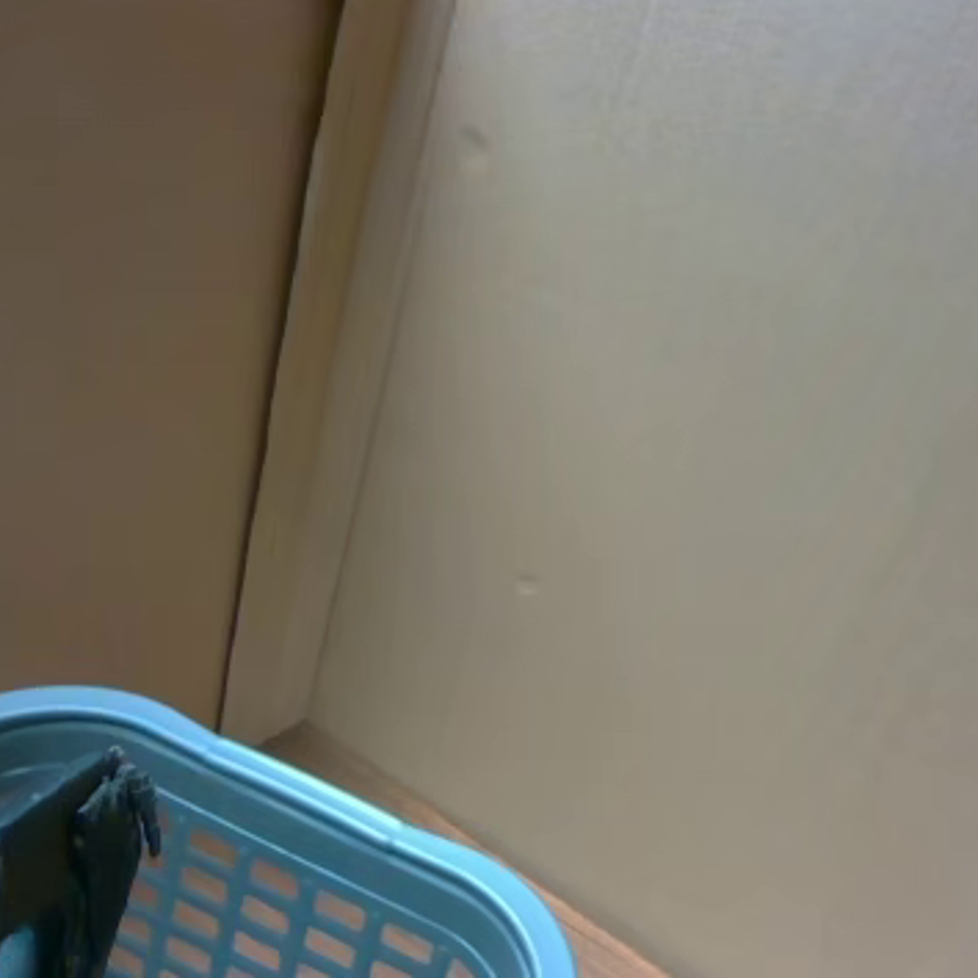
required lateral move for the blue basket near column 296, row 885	left
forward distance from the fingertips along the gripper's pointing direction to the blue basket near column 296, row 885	22 centimeters
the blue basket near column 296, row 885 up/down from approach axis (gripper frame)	down 28 centimeters
